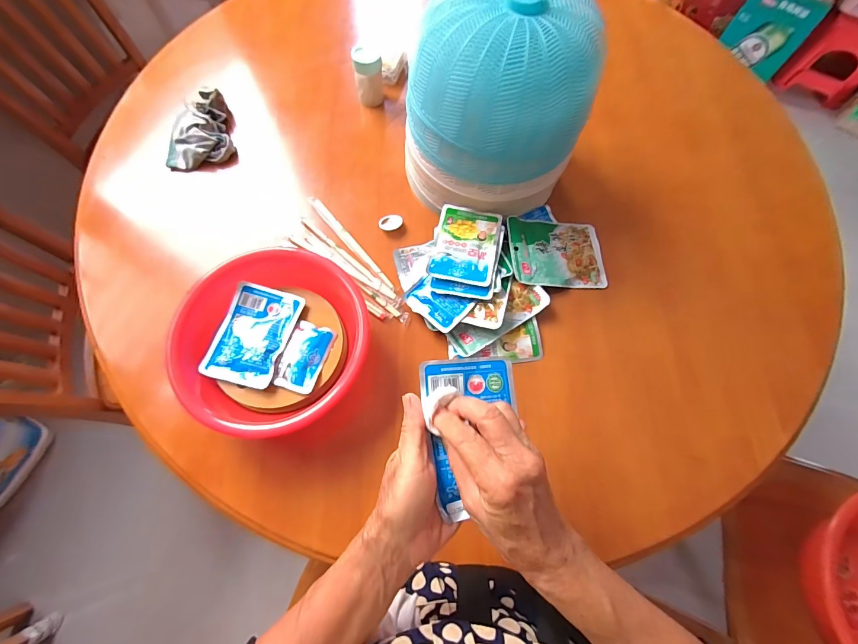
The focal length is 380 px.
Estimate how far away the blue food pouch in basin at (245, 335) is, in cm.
48.1
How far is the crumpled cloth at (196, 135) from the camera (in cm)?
63.0
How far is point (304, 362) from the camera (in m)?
0.47
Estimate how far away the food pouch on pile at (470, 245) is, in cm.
53.2
